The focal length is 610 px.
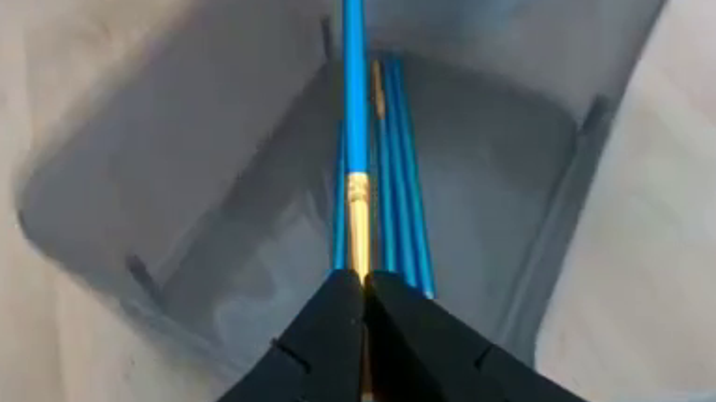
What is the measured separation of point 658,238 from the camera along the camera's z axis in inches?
9.81

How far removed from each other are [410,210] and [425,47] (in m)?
0.090

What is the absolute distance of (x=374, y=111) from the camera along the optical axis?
28.9 centimetres

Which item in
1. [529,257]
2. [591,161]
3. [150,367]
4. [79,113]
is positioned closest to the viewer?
[150,367]

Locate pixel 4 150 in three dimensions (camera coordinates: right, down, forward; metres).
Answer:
(-0.176, -0.025, 0.284)

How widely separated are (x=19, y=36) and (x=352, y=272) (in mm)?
328

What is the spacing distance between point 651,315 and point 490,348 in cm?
18.0

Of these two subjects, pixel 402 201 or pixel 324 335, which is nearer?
pixel 324 335

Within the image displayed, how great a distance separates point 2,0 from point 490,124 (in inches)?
12.24

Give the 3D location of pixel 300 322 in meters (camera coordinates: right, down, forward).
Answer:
(-0.008, 0.016, 0.082)

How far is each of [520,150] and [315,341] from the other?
0.217 m

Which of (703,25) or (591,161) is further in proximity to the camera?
(703,25)

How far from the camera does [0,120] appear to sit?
29.7cm

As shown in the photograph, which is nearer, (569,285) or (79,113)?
(569,285)

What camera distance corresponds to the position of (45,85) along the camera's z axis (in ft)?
1.027

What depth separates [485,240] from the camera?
0.813 feet

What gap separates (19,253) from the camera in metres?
0.248

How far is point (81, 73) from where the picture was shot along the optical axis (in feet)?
1.041

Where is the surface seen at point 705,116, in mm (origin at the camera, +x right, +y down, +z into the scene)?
(157, -38, 288)

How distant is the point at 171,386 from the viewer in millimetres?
214

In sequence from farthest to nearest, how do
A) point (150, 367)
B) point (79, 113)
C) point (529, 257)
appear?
1. point (79, 113)
2. point (529, 257)
3. point (150, 367)

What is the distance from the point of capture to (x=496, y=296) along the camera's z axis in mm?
234

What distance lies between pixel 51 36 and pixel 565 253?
0.301m
